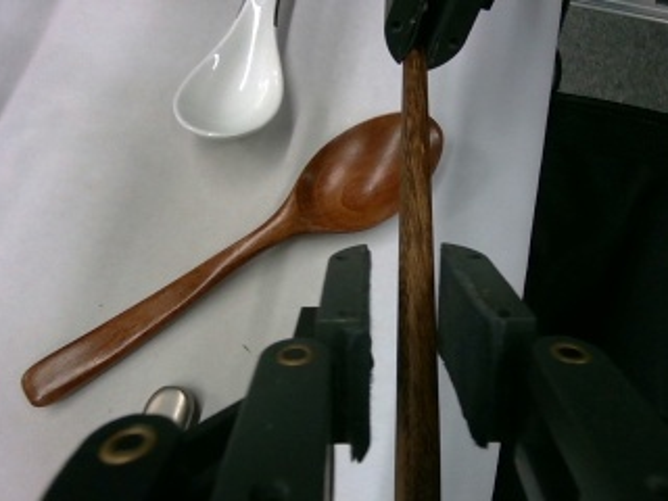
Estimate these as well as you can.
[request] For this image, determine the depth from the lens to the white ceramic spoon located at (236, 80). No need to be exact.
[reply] Around 20cm.
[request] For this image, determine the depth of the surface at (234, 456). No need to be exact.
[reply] Around 5cm.
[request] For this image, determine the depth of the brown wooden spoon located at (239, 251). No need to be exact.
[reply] Around 18cm.
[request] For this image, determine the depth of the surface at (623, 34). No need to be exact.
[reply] Around 102cm.
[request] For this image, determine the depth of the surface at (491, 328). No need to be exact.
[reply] Around 7cm.
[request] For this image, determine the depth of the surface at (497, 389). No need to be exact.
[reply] Around 7cm.
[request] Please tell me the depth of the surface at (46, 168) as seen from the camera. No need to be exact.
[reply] Around 20cm.
